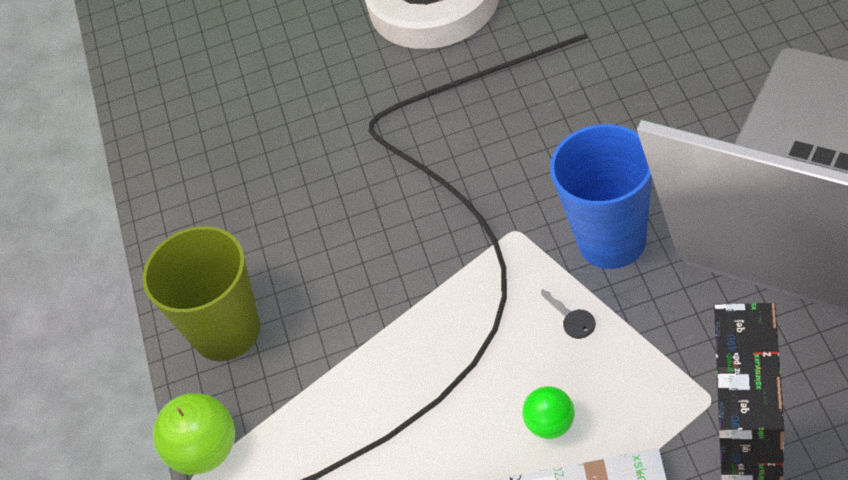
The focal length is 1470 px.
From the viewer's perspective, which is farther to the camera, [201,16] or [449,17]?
[201,16]

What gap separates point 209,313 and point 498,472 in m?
0.255

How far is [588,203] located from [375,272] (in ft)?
0.707

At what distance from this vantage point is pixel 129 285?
238.0cm

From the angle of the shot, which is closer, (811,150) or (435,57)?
(811,150)

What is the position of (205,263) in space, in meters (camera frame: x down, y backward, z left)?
(0.019, -1.210, 0.180)

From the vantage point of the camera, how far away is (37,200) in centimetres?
252.9

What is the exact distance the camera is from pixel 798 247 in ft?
3.474

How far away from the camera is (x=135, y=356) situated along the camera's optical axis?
7.522 ft

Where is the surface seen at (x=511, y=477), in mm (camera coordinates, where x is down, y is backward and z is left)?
(176, -1089, -65)

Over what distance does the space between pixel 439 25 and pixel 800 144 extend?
0.348m

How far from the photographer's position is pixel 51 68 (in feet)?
8.931

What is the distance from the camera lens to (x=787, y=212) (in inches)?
39.83

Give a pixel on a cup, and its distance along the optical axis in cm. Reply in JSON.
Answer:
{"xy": [197, 282], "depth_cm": 122.1}

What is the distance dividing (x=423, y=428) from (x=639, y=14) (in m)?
0.464

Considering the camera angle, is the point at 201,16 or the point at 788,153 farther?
the point at 201,16

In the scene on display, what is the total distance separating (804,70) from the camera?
1.271 metres

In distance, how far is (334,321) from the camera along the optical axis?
3.998 ft
